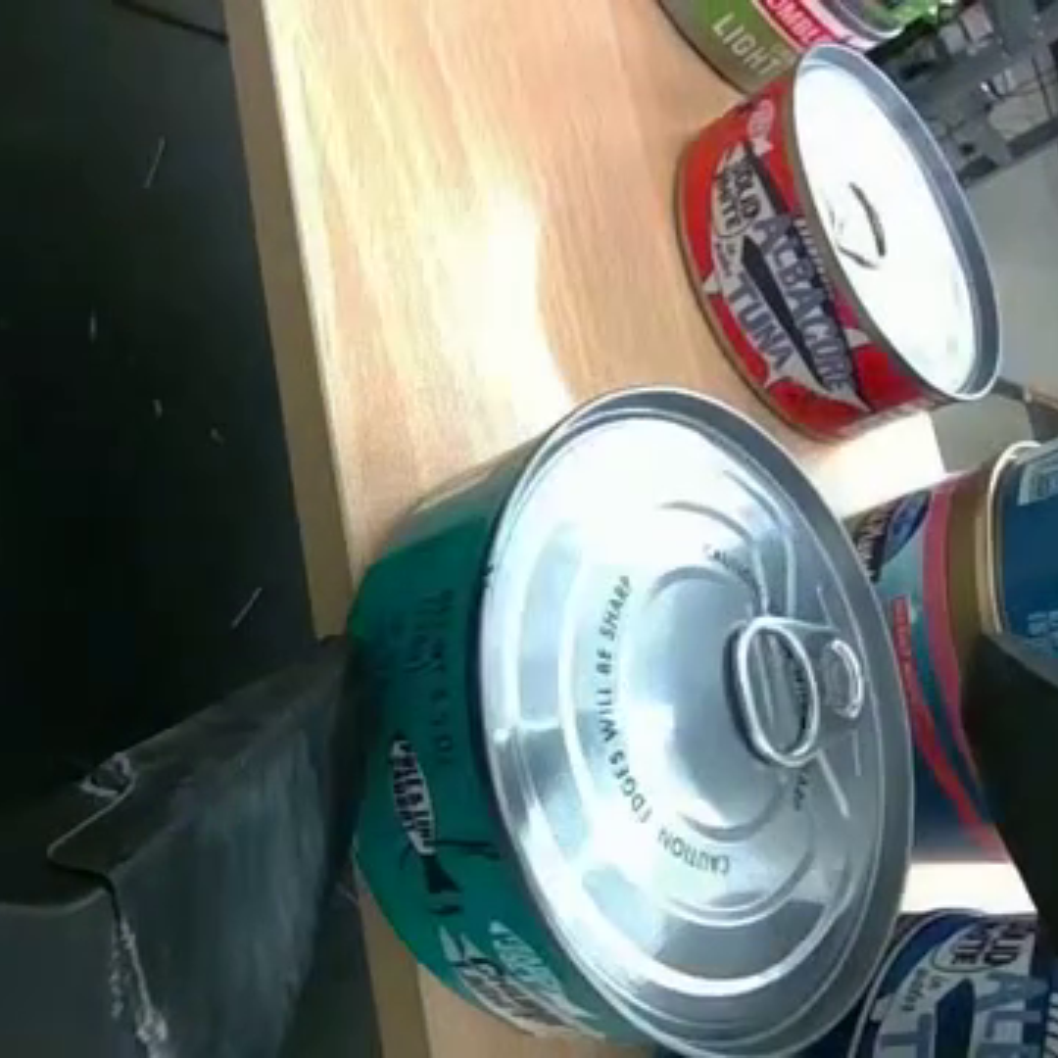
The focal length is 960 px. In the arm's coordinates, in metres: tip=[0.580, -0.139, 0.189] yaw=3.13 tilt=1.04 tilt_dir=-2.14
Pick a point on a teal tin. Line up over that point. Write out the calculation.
Teal tin: at (636, 733)
Where the gripper would land: (640, 699)
Error right in the image: about -0.001 m
Error up in the image: about -0.004 m
Image right, in the arm's axes = (cos(yaw), sin(yaw)) = (cos(3.13), sin(3.13)) = (-1.000, 0.012)
Image up, in the arm's axes = (-sin(yaw), cos(yaw)) = (-0.012, -1.000)
Move = error right * image right + error up * image up = -0.001 * (-1.000, 0.012) + (-0.004) * (-0.012, -1.000) = (0.001, 0.004) m
Target = tip + move = (0.580, -0.139) + (0.001, 0.004) = (0.581, -0.135) m
Length of the move = sqrt(0.001^2 + 0.004^2) = 0.004 m
Lined up before moving (within 0.02 m)? 0.004 < 0.02, so yes
